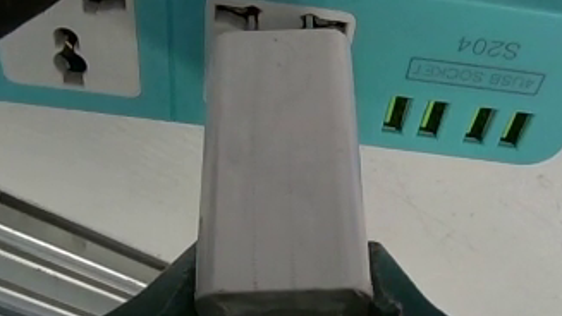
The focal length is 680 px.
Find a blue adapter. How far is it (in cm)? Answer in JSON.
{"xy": [485, 52], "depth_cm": 15.5}
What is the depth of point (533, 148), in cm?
17.9
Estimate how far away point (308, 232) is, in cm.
11.0
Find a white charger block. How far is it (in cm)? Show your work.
Pixel: (282, 249)
Edges: (201, 206), (361, 206)
Size in pixels = 361 − 201 = 160 px
Real size ≈ 2.7 cm
Depth = focal length × real size / size in pixels = 680 × 2.7 / 160 = 11.5 cm
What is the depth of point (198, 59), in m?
0.160
